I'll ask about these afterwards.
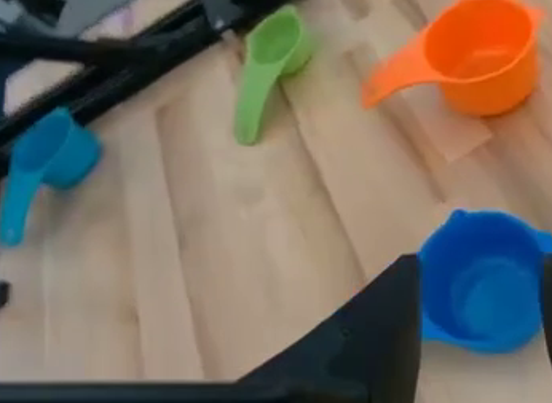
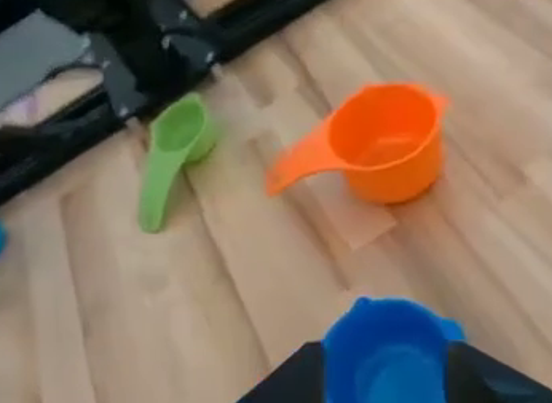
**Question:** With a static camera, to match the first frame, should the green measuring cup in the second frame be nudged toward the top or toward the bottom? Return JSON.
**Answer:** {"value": "toward the top"}

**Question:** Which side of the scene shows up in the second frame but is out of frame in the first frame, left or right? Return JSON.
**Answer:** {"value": "right"}

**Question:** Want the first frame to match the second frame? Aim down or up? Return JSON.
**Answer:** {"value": "up"}

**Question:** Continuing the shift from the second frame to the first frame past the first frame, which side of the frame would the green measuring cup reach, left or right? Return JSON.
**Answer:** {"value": "right"}

